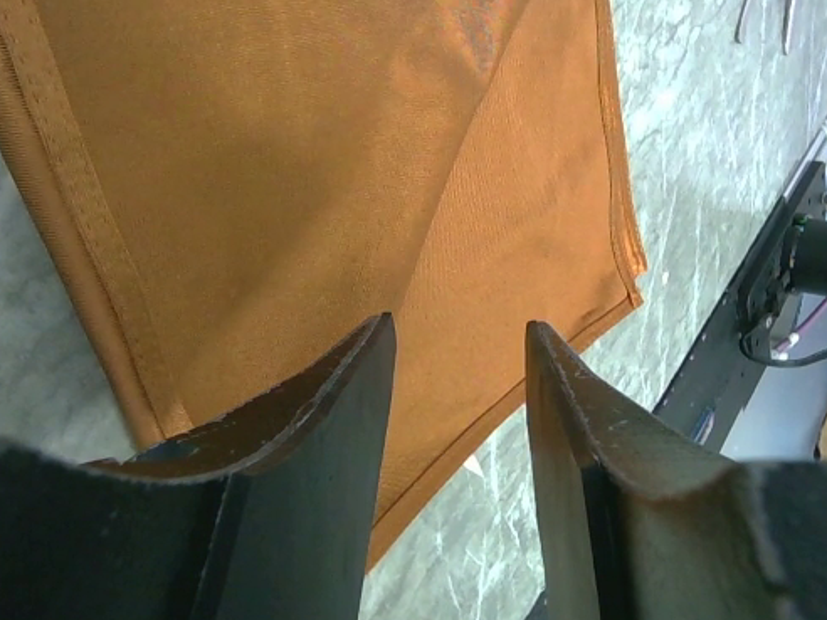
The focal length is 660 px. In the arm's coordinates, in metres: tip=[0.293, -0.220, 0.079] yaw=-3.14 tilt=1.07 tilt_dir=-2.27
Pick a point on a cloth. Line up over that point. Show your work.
Cloth: pixel (296, 91)
Where the gripper would land: (299, 295)
Error right in the image: about 0.003 m
Error up in the image: about 0.058 m
Image right, in the arm's axes = (cos(yaw), sin(yaw)) = (cos(-3.14), sin(-3.14)) = (-1.000, -0.002)
Image up, in the arm's axes = (-sin(yaw), cos(yaw)) = (0.002, -1.000)
Move = error right * image right + error up * image up = 0.003 * (-1.000, -0.002) + 0.058 * (0.002, -1.000) = (-0.003, -0.058) m
New position = tip + move = (0.293, -0.220) + (-0.003, -0.058) = (0.290, -0.278) m
Distance to move = sqrt((-0.003)^2 + (-0.058)^2) = 0.058 m
Lined up already (within 0.02 m)? 0.058 >= 0.02, so no
